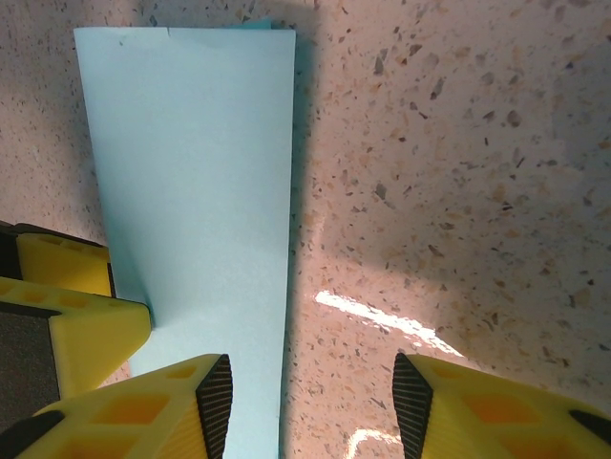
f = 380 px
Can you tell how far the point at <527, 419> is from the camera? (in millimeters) Close to 61 mm.
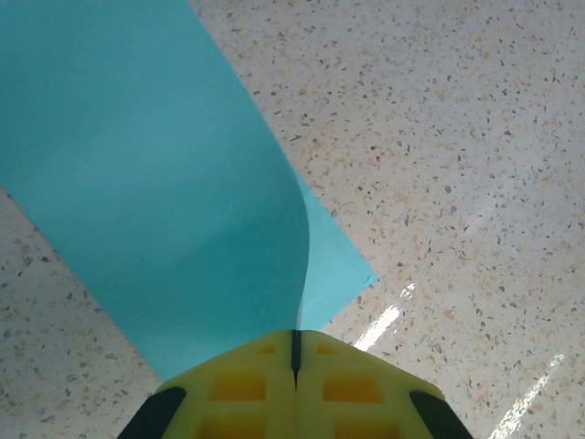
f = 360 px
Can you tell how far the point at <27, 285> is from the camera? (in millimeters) Close to 132 mm.
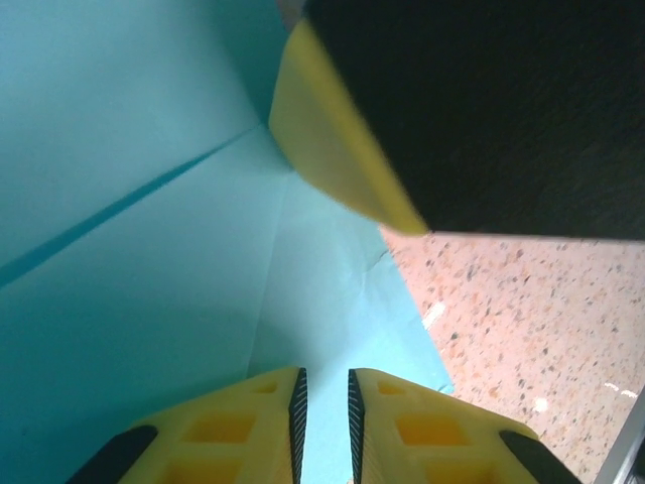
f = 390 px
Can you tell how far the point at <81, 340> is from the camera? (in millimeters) Close to 72 mm.
